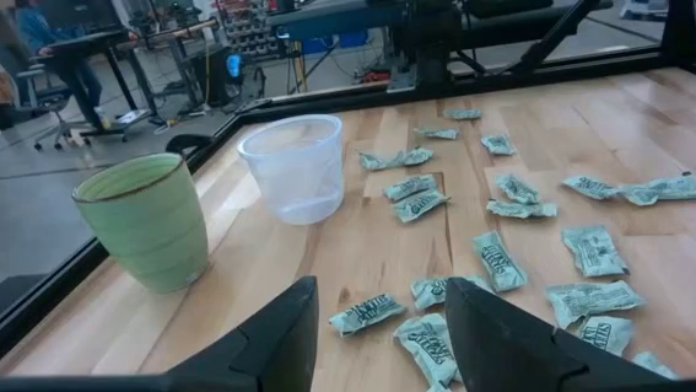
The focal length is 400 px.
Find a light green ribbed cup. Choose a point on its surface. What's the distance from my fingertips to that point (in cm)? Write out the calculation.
Where the fingertips would meet: at (384, 295), depth ≈ 11.0 cm
Light green ribbed cup: at (138, 202), depth ≈ 26.6 cm
Ahead = object depth - fingertip depth = 26.6 - 11.0 = 15.6 cm
Right of the fingertips ≈ -15.1 cm
Down from the fingertips ≈ -3.5 cm
Distance = sqrt(ahead^2 + right^2 + down^2) = sqrt(15.6^2 + (-15.1)^2 + (-3.5)^2) = 22.0 cm
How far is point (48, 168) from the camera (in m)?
2.853
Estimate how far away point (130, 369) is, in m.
0.246
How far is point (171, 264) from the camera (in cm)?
29.0
